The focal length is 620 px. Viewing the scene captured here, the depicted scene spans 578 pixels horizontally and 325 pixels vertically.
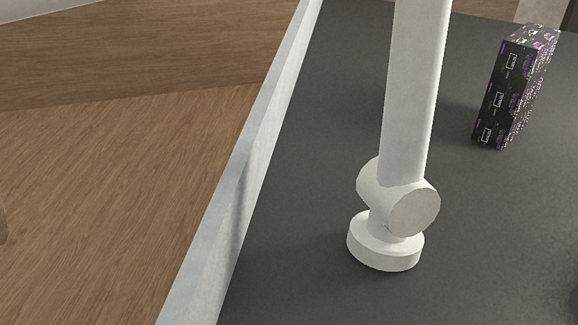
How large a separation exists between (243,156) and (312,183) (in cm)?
30.0

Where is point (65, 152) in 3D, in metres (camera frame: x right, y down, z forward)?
(-0.982, -0.042, 2.695)

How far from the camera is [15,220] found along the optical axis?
225.7 cm

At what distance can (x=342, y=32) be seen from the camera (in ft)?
5.552

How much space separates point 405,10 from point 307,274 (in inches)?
14.07

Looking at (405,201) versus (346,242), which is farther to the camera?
(346,242)

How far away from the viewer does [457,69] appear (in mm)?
1560

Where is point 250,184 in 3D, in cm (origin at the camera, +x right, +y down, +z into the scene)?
(-5.1, 2.9, 80.2)

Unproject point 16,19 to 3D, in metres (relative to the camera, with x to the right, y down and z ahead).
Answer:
(-0.226, -0.119, 0.510)

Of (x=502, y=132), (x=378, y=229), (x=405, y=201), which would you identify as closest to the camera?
(x=405, y=201)

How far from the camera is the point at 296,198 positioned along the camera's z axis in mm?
961

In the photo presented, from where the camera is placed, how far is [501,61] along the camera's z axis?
113.8cm

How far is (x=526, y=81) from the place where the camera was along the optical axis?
112.6 centimetres

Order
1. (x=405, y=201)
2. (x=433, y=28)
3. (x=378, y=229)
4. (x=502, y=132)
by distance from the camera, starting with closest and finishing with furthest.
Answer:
(x=433, y=28), (x=405, y=201), (x=378, y=229), (x=502, y=132)

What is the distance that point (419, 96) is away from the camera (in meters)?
0.716

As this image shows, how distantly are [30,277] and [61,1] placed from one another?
173.0cm

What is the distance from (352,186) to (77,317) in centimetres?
125.2

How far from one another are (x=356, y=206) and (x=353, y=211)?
1.6 cm

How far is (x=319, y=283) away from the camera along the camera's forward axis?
0.800m

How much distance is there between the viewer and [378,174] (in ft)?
2.645

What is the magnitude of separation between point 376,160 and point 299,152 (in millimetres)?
270

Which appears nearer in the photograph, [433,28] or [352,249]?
[433,28]
